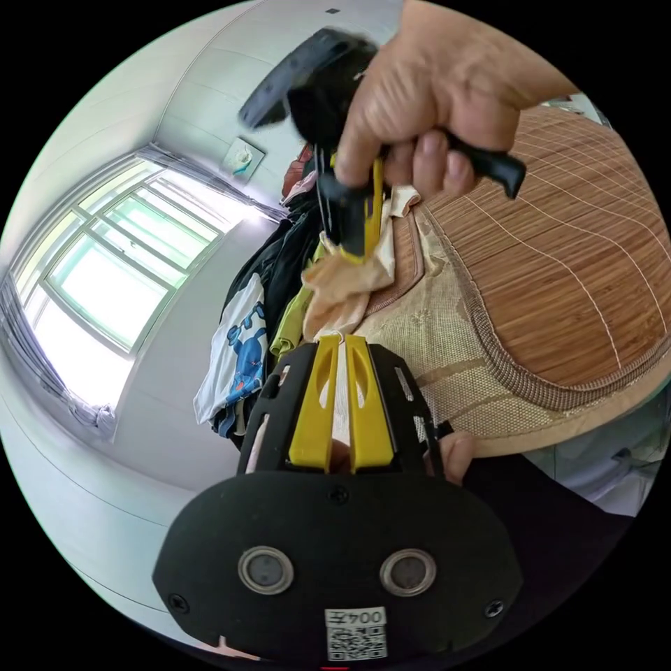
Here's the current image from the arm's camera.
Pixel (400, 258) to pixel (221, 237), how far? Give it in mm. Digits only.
2347
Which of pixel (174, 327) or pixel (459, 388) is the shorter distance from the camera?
pixel (459, 388)
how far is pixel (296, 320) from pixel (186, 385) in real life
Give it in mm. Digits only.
1496
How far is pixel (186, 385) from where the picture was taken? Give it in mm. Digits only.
1296
